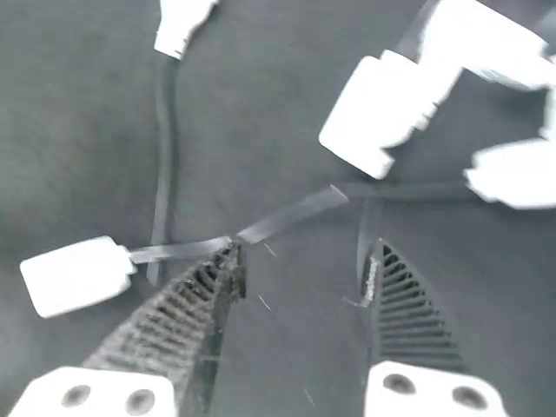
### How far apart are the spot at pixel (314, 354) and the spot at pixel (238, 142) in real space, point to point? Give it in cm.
12.8 cm.

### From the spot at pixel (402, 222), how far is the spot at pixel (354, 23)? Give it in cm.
10.9 cm.

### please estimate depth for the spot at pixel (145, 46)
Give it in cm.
22.2 cm.

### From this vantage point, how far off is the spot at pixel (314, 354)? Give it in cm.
22.4 cm.

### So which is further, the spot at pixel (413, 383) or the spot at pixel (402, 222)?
The spot at pixel (402, 222).

